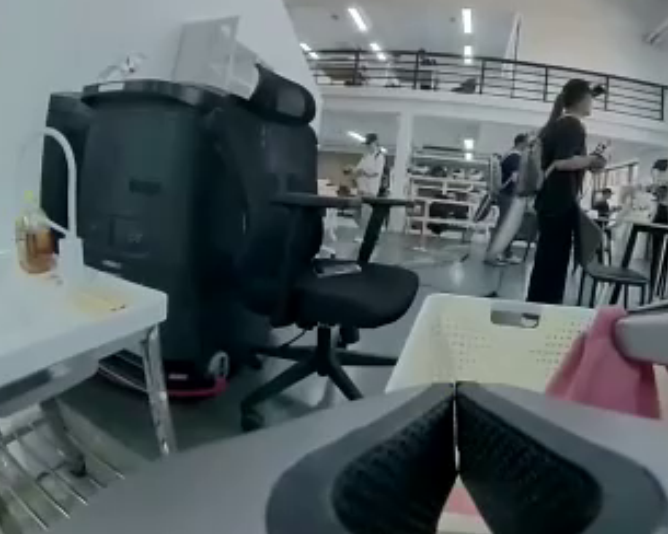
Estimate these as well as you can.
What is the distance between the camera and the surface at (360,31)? 6.03 m
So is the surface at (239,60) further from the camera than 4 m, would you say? Nope
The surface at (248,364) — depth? 1.40 m
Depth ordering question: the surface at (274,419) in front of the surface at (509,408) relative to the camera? Nope
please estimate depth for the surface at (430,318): 0.43 m
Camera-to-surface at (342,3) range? 5.63 m
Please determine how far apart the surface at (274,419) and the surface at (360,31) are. 7.34 m
